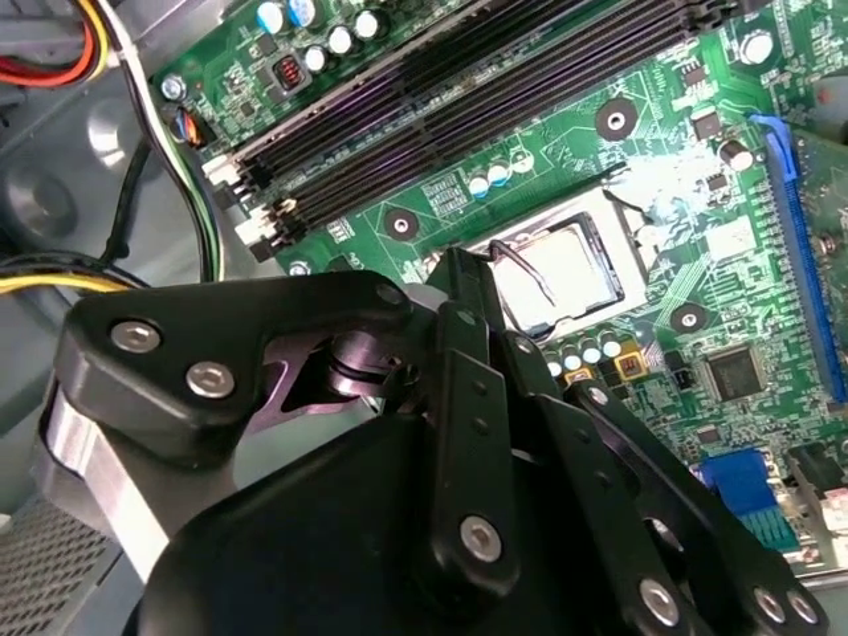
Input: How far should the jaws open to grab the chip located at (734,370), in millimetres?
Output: 17
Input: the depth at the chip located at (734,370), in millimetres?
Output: 189
